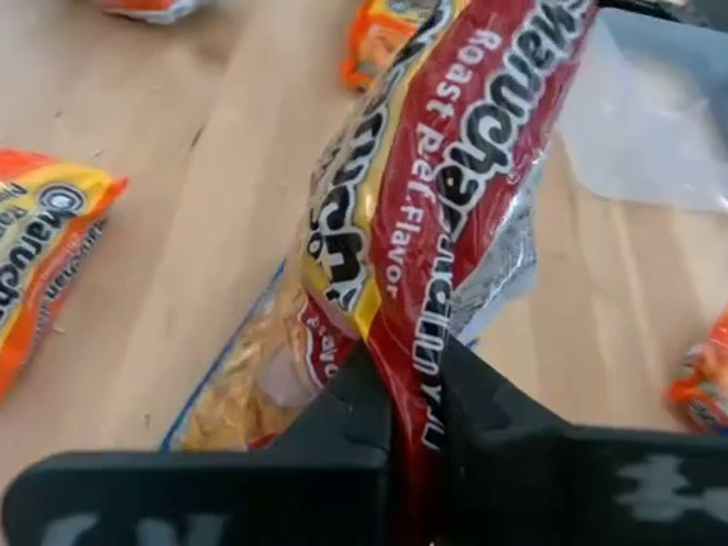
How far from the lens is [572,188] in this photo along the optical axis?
40.3 cm

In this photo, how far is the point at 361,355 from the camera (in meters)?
0.089

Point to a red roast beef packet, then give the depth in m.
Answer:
[443, 169], 0.087 m

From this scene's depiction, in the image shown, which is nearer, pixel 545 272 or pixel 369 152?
pixel 369 152

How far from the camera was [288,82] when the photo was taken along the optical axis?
1.248 ft

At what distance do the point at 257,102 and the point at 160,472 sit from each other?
14.20 inches

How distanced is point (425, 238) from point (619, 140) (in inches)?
14.08

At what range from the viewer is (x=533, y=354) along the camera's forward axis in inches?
12.15

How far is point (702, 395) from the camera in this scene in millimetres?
298

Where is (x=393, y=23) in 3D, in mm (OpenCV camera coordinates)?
(24, -203, 403)

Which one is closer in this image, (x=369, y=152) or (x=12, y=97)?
(x=369, y=152)

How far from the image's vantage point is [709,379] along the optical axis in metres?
0.302

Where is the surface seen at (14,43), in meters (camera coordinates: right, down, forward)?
(-0.241, -0.159, 0.329)

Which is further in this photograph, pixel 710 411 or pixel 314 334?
pixel 710 411

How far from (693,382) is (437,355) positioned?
0.987 feet

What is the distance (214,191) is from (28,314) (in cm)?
13.0

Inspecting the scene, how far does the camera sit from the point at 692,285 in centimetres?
38.0

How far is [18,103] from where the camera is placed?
30.4 centimetres
